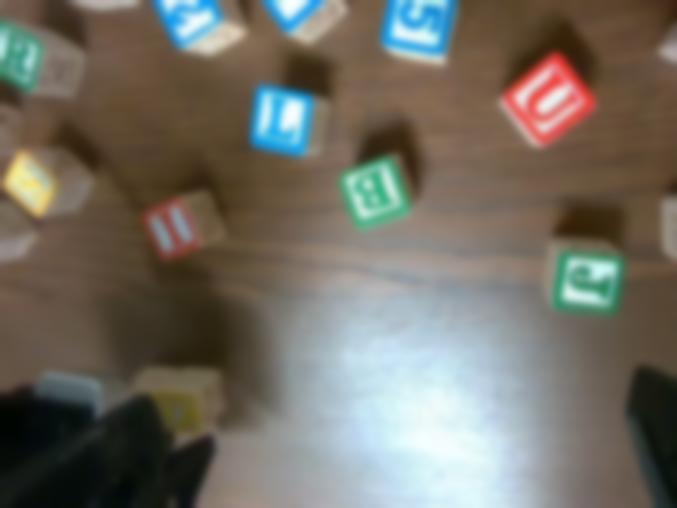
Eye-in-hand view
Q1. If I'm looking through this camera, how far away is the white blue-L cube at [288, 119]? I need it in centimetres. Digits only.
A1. 23.2

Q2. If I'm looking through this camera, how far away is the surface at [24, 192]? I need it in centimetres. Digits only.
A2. 29.2

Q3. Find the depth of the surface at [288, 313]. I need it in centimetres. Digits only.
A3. 29.6

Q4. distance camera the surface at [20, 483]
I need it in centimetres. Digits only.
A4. 6.8

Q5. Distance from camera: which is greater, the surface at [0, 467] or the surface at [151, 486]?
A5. surface at [0, 467]

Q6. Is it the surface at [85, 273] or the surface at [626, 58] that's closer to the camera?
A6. surface at [626, 58]

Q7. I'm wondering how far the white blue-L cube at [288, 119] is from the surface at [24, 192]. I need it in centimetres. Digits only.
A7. 17.7

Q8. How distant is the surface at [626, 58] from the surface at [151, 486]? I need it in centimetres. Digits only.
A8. 25.0

